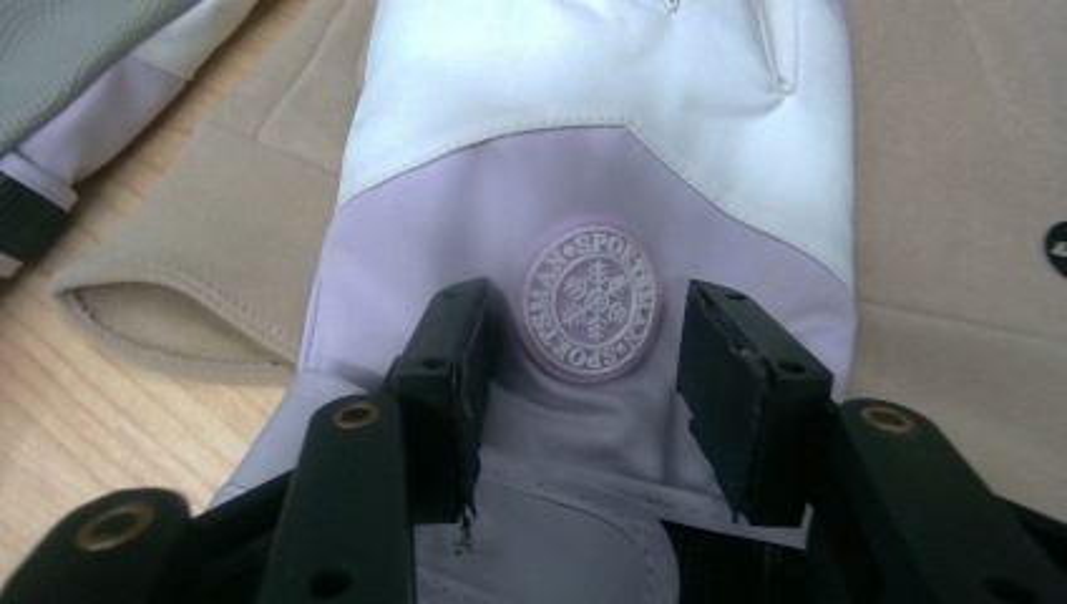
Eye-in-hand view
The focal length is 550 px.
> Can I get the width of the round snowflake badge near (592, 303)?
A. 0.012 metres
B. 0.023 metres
B.
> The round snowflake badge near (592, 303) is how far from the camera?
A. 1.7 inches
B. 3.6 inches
B.
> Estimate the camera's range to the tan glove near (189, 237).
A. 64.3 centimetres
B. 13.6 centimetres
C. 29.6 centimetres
B.
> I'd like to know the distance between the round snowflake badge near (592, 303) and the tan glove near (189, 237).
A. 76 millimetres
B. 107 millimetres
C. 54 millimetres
B.
